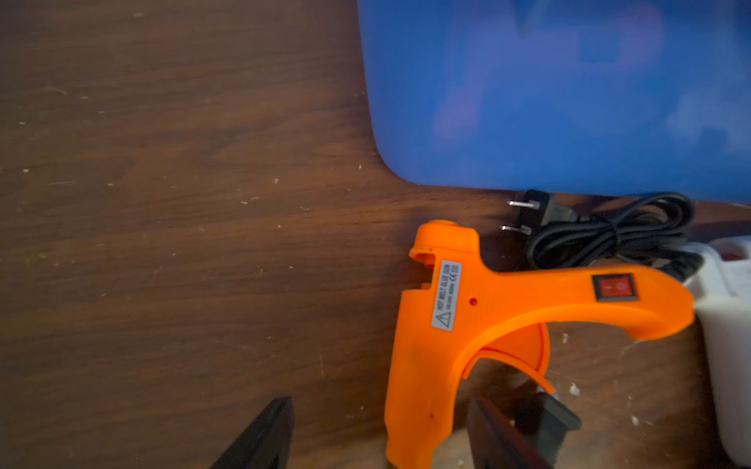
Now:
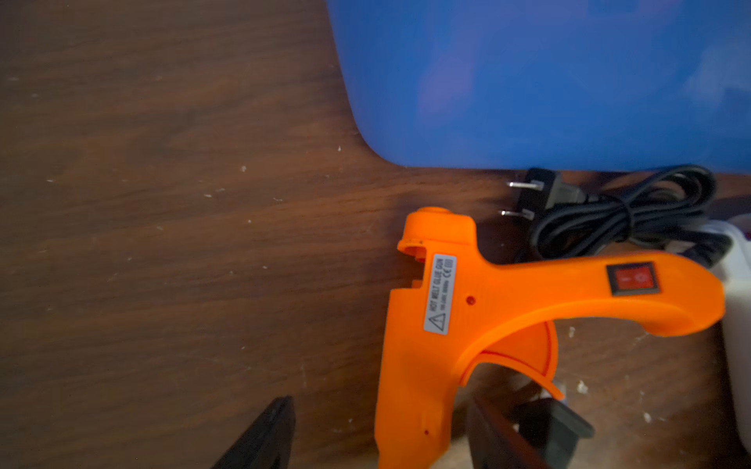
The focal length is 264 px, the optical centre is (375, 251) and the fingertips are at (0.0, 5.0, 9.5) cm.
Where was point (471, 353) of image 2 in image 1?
[473, 348]
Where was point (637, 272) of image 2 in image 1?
[618, 281]
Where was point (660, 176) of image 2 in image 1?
[644, 201]
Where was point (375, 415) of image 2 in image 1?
[385, 403]
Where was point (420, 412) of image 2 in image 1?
[427, 395]
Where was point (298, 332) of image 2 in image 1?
[318, 325]
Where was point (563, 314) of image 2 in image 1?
[554, 317]
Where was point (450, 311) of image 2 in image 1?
[455, 310]
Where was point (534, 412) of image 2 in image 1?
[528, 407]
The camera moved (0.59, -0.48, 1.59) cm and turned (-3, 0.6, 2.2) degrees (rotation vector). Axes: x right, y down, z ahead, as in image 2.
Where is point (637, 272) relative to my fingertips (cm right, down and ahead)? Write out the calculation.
In image 1: (618, 281)
Lens distortion: small
With the camera's turn undone = (618, 281) rotated by (3, -0.6, -2.2) degrees = (613, 258)
Parallax in x = 613 - 637 = -24 px
Pixels from centre = 613 - 375 = 238 px
Depth = (focal length * move right - pixels from centre * move ahead) / parallax = (264 * 0.59 - 238 * 1.59) / (-24) = (155.76 - 378.42) / (-24) = -222.66 / (-24) = 9.3 cm
Right of the camera = (x - centre x) * depth / focal length = (637 - 375) * 9.3 / 264 = 9.2 cm
Down from the camera = (y - centre y) * depth / focal length = (272 - 251) * 9.3 / 264 = 0.7 cm
Offset = (right, down, depth) - fingertips = (9.2, 0.7, 9.3) - (0.0, 5.0, 9.5) = (9.2, -4.3, -0.2) cm
Is that point where the fingertips would close? no
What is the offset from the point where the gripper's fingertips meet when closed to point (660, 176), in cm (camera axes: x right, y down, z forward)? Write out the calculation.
In image 1: (644, 201)
Lens distortion: small
With the camera's turn undone = (644, 201) rotated by (3, -0.6, -2.2) degrees = (639, 177)
Parallax in x = 639 - 660 = -21 px
Pixels from centre = 639 - 375 = 264 px
Depth = (focal length * move right - pixels from centre * move ahead) / parallax = (264 * 0.59 - 264 * 1.59) / (-21) = (155.76 - 419.76) / (-21) = -264 / (-21) = 12.6 cm
Right of the camera = (x - centre x) * depth / focal length = (660 - 375) * 12.6 / 264 = 13.6 cm
Down from the camera = (y - centre y) * depth / focal length = (176 - 251) * 12.6 / 264 = -3.6 cm
Offset = (right, down, depth) - fingertips = (13.6, -3.6, 12.6) - (0.0, 5.0, 9.5) = (13.6, -8.6, 3.1) cm
Is that point where the fingertips would close? no
